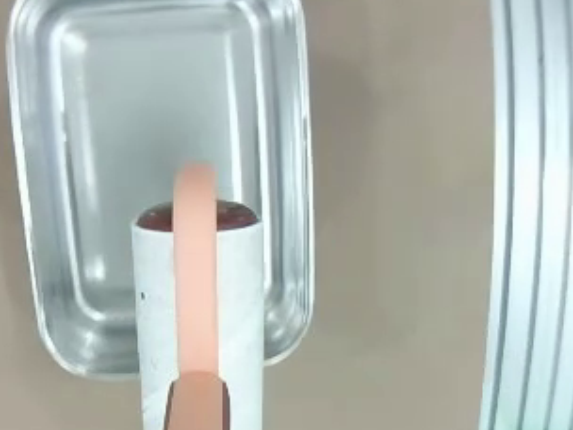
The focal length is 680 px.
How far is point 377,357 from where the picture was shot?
387 millimetres

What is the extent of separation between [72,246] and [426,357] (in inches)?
8.31

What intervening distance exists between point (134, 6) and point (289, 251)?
14.4 centimetres

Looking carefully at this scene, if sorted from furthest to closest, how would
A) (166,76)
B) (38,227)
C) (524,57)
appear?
(524,57) → (166,76) → (38,227)

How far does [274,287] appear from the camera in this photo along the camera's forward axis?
1.145 ft

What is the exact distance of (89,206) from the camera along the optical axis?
0.34 metres

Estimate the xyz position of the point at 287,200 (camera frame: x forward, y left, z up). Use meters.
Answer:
(0.339, -0.001, 0.007)

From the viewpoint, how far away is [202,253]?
0.608ft

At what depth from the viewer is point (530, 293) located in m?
0.56

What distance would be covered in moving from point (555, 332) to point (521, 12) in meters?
0.27

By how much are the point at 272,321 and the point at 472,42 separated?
189 millimetres

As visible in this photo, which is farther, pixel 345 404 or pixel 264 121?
pixel 345 404

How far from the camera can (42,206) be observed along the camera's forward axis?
303mm

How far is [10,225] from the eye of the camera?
1.109 feet

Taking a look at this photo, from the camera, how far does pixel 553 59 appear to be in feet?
1.76

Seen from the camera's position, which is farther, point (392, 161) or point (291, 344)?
point (392, 161)

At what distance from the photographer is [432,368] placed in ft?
1.29

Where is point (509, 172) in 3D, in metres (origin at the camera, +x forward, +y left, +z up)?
(0.543, -0.183, 0.038)

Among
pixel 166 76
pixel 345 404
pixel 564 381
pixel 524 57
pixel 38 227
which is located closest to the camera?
pixel 38 227

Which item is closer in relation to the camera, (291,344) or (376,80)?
(291,344)

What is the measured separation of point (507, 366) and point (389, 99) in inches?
12.34

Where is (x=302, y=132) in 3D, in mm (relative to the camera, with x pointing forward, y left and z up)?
(306, -8, 37)

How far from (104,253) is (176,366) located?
0.577ft
